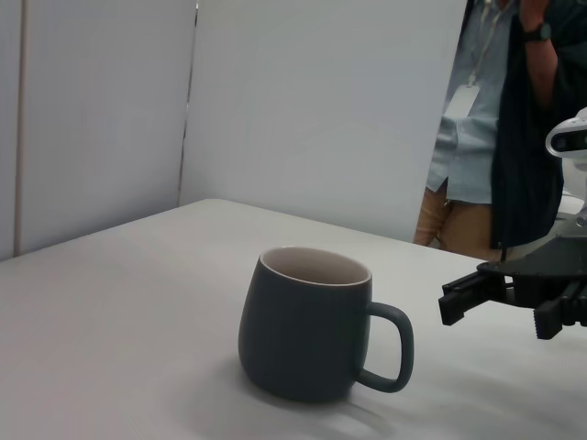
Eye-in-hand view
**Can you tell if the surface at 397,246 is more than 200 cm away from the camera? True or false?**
false

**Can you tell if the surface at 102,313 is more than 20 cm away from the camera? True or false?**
true

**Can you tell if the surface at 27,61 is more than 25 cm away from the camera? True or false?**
true

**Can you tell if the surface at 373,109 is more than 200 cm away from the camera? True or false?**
false

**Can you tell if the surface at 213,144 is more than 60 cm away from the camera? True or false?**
true

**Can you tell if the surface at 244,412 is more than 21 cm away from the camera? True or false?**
true

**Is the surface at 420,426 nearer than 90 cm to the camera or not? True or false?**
true

